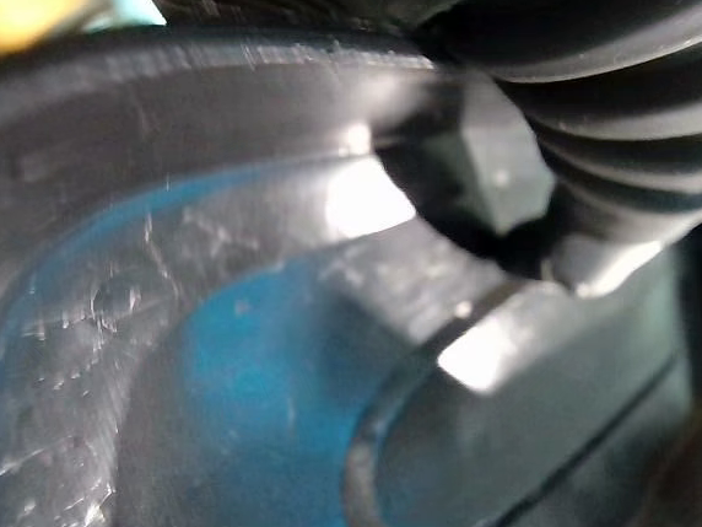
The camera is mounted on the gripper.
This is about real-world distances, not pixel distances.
<question>Please determine how far apart pixel <150, 273> and pixel <367, 122> are.</question>
<answer>4.9 centimeters</answer>
<question>Work out how far pixel <183, 398> is from the camera's viewpoint.</question>
<answer>7.6 centimeters</answer>
<question>how far away is pixel <10, 493> from the camera in this shot</question>
<answer>6.0 centimeters</answer>
<question>Work out how far pixel <154, 175> is from the camera's viewpoint.</question>
<answer>6.1 centimeters</answer>
<question>quick q: pixel <340, 3> under 2.9 centimeters from the cam? Write 1 for yes and 0 for no.</question>
<answer>0</answer>
<question>Tell me the distance between the camera and pixel <367, 122>.</question>
<answer>6.9 centimeters</answer>
